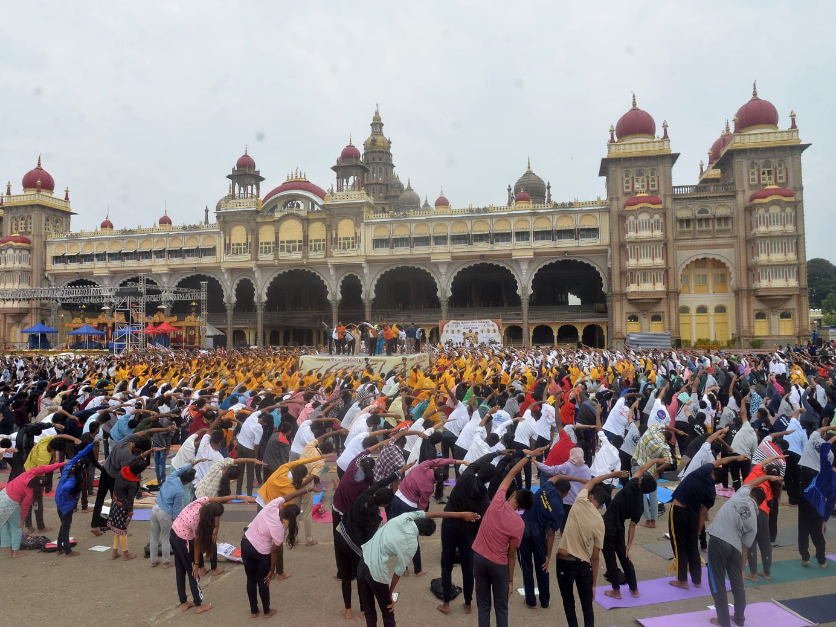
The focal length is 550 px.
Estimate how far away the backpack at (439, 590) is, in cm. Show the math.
Opposite edges: (430, 581), (460, 594)
True size ~ 33.8 cm
Apparent size = sqrt((460 - 430)**2 + (594 - 581)**2) = 33 px
Depth = focal length * true size / apparent size = 550 * 33.8 / 33 = 563.3 cm
